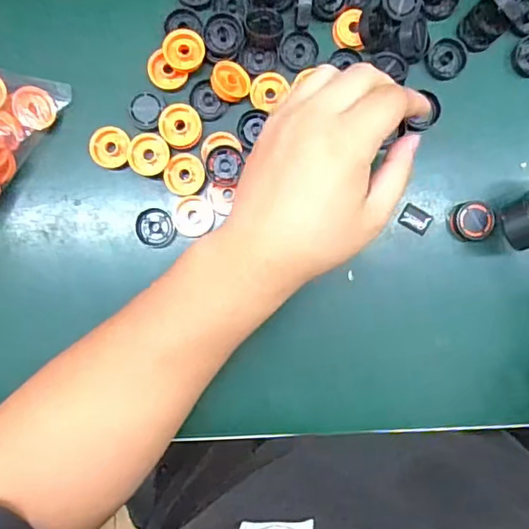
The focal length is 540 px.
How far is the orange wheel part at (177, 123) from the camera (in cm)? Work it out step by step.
Opposite edges: (180, 103), (180, 149)
Real size ≈ 3.0 cm
Apparent size = 149 − 103 = 46 px
Distance from the camera = focal length × real size / apparent size = 540 × 3.0 / 46 = 35.2 cm
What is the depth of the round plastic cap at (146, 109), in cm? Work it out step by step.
Opposite edges: (146, 92), (146, 131)
Real size ≈ 2.5 cm
Apparent size = 131 − 92 = 39 px
Distance from the camera = focal length × real size / apparent size = 540 × 2.5 / 39 = 34.6 cm
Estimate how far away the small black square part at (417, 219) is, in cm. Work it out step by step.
Opposite edges: (401, 212), (428, 227)
Real size ≈ 2.1 cm
Apparent size = √((428 − 401)² + (227 − 212)²) = 31 px
Distance from the camera = focal length × real size / apparent size = 540 × 2.1 / 31 = 36.6 cm
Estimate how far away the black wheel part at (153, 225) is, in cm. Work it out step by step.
Opposite edges: (135, 229), (175, 229)
Real size ≈ 2.6 cm
Apparent size = 175 − 135 = 40 px
Distance from the camera = focal length × real size / apparent size = 540 × 2.6 / 40 = 35.1 cm
